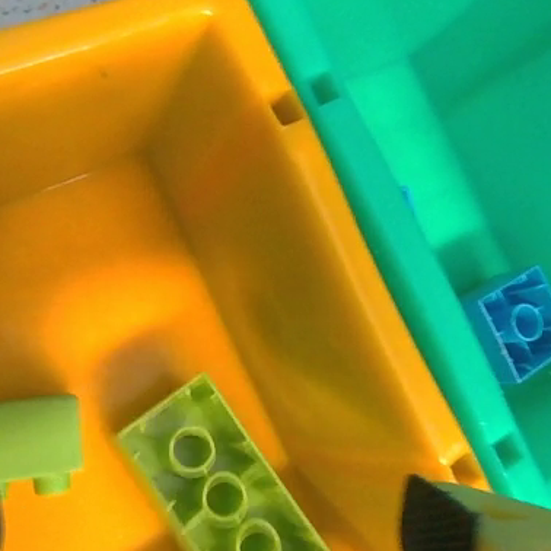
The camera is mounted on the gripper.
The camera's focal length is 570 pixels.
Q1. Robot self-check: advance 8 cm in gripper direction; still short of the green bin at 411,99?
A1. yes

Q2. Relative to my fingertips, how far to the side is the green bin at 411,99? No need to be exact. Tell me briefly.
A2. Around 8 cm right.

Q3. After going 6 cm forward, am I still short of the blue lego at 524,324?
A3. yes

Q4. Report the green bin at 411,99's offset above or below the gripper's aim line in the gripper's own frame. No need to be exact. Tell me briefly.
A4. 4 cm up in the wrist view.

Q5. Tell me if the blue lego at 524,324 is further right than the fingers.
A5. yes

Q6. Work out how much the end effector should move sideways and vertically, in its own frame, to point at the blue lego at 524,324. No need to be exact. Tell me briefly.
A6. Shift 12 cm right and 3 cm down.

